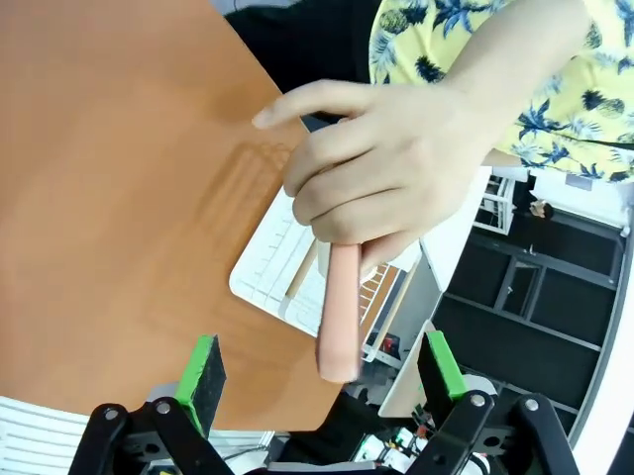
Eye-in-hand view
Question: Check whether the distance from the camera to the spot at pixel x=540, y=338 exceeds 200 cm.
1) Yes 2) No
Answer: 1)

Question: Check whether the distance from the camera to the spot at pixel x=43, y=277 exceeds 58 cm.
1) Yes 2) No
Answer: 2)

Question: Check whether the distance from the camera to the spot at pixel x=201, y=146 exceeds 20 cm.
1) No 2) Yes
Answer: 2)

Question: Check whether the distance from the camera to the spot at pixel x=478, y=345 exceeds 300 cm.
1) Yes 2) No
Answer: 1)

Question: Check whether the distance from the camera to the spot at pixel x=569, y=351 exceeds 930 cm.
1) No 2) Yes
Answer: 1)

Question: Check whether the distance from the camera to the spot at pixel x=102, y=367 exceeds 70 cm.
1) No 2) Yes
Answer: 1)

